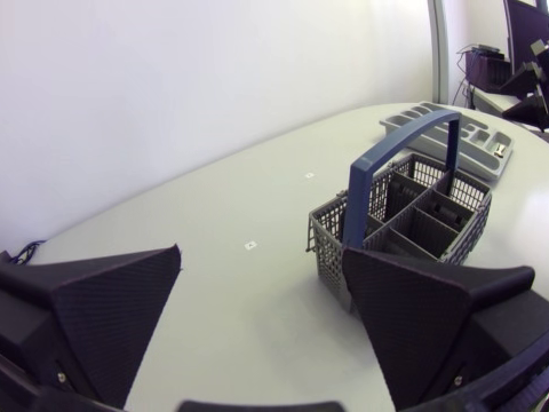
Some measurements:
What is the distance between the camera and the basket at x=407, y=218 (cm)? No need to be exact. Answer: 28 centimeters
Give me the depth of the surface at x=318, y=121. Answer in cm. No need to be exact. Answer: 89 centimeters
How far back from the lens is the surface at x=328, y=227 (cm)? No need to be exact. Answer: 31 centimeters
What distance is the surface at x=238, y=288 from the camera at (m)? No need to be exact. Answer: 0.37 meters
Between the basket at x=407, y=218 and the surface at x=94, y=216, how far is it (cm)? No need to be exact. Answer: 75 centimeters
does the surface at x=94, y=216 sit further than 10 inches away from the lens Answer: yes
